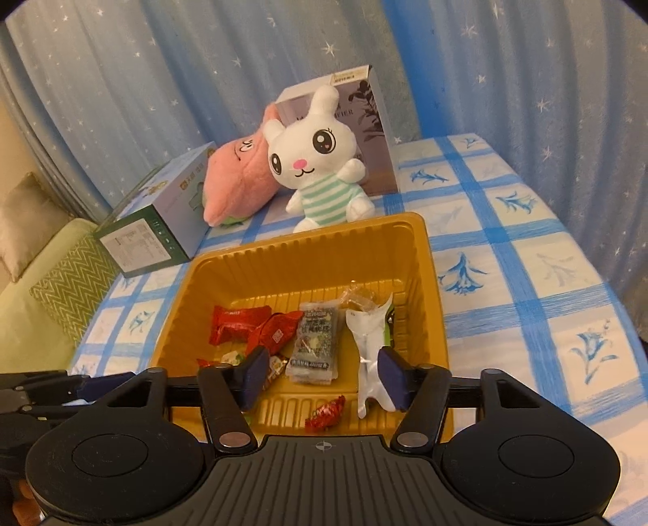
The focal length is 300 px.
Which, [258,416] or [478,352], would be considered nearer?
[478,352]

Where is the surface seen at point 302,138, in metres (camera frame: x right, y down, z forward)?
(-0.024, -0.169, 0.332)

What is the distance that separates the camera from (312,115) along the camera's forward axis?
33.3cm

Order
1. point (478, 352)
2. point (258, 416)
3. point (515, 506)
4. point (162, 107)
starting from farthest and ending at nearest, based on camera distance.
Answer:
point (162, 107) → point (258, 416) → point (478, 352) → point (515, 506)

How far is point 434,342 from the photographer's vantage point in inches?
7.62

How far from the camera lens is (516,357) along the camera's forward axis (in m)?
0.219

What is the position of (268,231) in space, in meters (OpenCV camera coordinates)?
(-0.088, -0.079, 0.478)

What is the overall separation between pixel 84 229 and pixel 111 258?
2.879ft

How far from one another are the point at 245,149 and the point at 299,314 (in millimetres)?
316

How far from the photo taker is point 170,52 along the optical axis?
54.2cm

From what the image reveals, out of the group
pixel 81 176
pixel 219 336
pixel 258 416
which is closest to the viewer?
pixel 258 416

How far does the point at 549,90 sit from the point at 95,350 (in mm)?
966

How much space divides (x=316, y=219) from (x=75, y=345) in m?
1.239

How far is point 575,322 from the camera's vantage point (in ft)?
0.693

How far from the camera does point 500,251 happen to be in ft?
0.975

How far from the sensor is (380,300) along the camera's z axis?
0.307 meters

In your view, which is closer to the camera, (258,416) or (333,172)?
(258,416)

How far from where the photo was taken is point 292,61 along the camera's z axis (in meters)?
0.536

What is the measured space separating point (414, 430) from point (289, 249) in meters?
0.273

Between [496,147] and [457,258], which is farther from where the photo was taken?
[496,147]

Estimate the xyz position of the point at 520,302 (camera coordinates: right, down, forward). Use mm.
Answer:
(192, 22, 250)

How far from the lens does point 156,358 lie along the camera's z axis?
0.269 m

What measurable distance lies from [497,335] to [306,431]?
189mm
